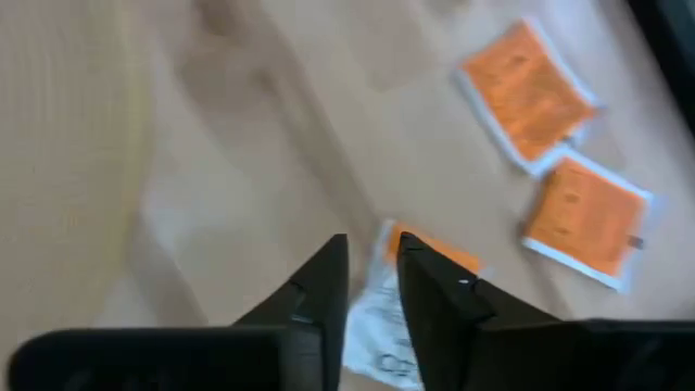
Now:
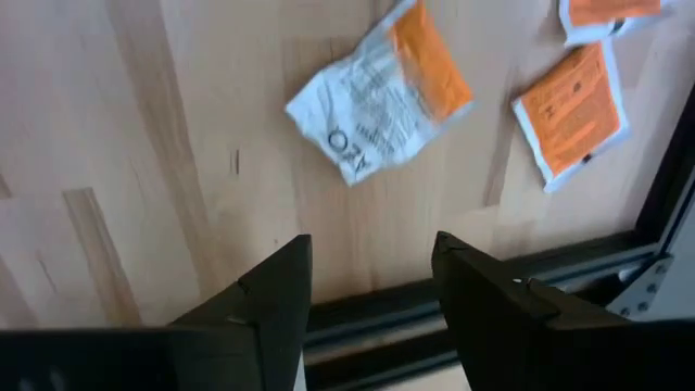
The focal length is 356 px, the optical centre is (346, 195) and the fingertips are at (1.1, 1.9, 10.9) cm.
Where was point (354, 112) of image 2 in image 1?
[390, 329]
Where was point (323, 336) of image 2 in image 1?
out of view
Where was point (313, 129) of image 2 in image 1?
[360, 363]
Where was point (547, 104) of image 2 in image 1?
[557, 227]
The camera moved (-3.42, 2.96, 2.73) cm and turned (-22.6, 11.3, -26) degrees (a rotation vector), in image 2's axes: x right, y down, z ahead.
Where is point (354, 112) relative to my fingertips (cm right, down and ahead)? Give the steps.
Match in image 1: (390, 329)
Lens distortion: small
Without the rotation = (390, 329) rotated by (22.6, -11.3, 26) degrees = (291, 177)
Disparity in y = 177 - 112 = 65 px
Pixels from centre = 177 - 195 = -18 px
Depth = (focal length * move down - pixels from centre * move ahead) / disparity = (356 * 2.96 - (-18) * 2.73) / 65 = (1053.76 - (-49.14)) / 65 = 1102.9 / 65 = 17.0 cm
Right of the camera = (x - centre x) * depth / focal length = (354 - 346) * 17.0 / 356 = 0.4 cm
Down from the camera = (y - centre y) * depth / focal length = (112 - 195) * 17.0 / 356 = -4.0 cm
From the fingertips = (right, down, depth) - fingertips = (0.4, -4.0, 17.0) - (1.1, 1.9, 10.9) = (-0.7, -5.9, 6.1) cm
Would the fingertips close on that exact spot? no
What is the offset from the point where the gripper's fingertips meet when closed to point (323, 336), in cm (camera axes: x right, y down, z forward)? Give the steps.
Match in image 1: out of view, so can't triangulate
Depth: about 21.8 cm
Right of the camera = (x - centre x) * depth / focal length = (323 - 346) * 21.8 / 356 = -1.4 cm
Down from the camera = (y - centre y) * depth / focal length = (336 - 195) * 21.8 / 356 = 8.6 cm
From the fingertips = (right, down, depth) - fingertips = (-1.4, 8.6, 21.8) - (1.1, 1.9, 10.9) = (-2.5, 6.7, 10.9) cm
Would the fingertips close on that exact spot? no
